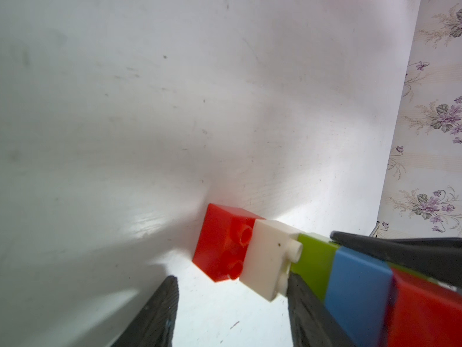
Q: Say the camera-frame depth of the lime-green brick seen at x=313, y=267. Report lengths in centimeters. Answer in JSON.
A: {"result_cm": 9.6}
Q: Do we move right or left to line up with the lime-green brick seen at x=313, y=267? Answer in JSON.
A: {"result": "right"}
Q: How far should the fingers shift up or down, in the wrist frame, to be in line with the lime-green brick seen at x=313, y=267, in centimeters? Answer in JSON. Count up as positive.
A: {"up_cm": 0.6}
